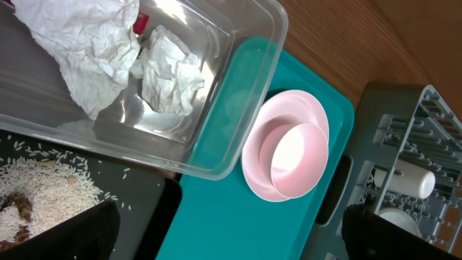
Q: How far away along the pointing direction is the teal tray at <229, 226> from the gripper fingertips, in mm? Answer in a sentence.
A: Measured along the approach axis, the fingertips are short of the teal tray at <229, 226> by 201 millimetres.
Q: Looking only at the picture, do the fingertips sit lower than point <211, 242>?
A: No.
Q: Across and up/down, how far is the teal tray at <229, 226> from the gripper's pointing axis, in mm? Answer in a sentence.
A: To line the gripper up with the teal tray at <229, 226> in its own frame, it should move 2 millimetres left and 234 millimetres down.
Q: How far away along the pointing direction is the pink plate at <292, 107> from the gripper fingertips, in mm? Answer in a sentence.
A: Measured along the approach axis, the fingertips are short of the pink plate at <292, 107> by 303 millimetres.
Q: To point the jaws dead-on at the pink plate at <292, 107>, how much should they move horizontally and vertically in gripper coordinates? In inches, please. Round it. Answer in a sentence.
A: To center the pink plate at <292, 107> on the tool axis, the gripper moves 4 inches right and 3 inches down.
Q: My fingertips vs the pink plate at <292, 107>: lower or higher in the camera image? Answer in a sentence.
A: In the camera image, the fingertips appear lower than the pink plate at <292, 107>.
